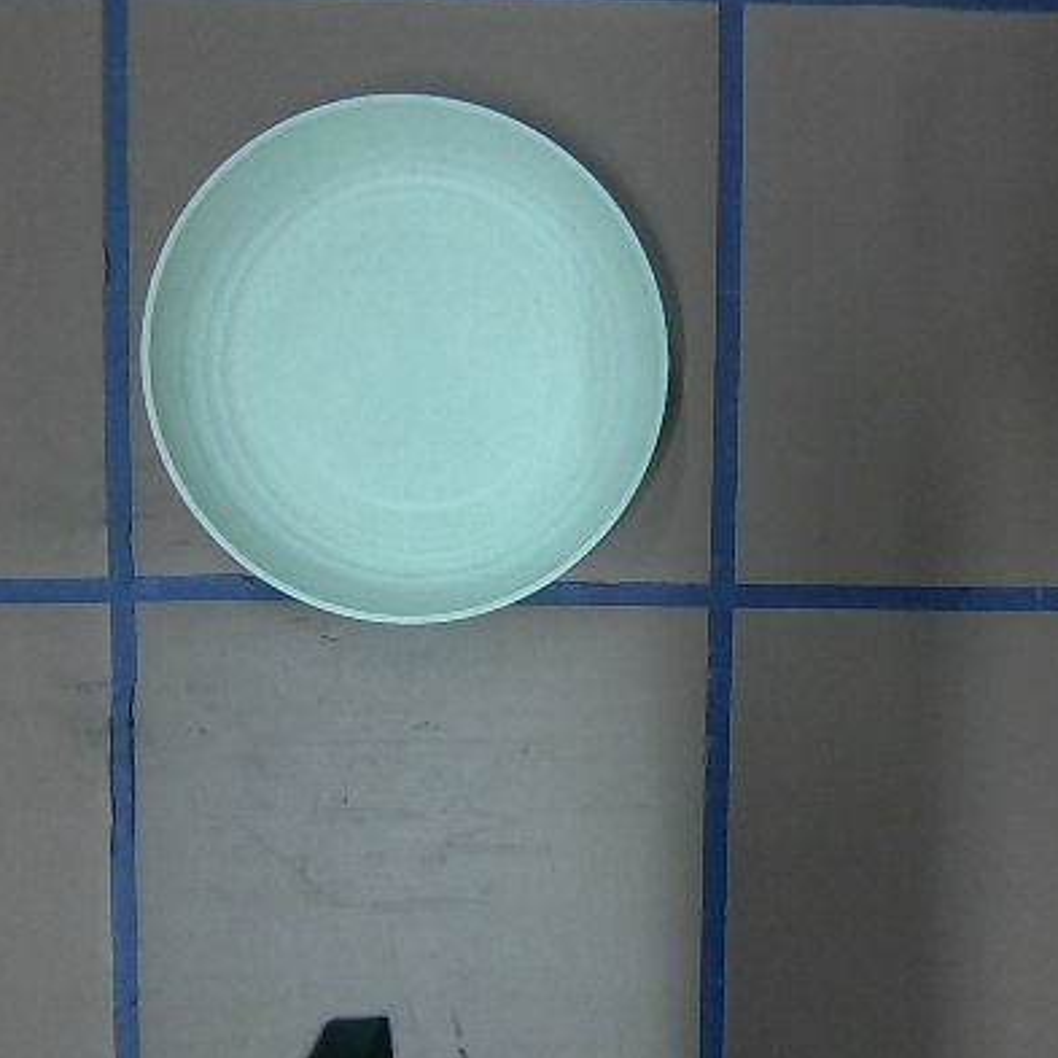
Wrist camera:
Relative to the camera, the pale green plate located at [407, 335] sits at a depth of 49.4 cm.
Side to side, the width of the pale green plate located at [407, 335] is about 19.8 cm.
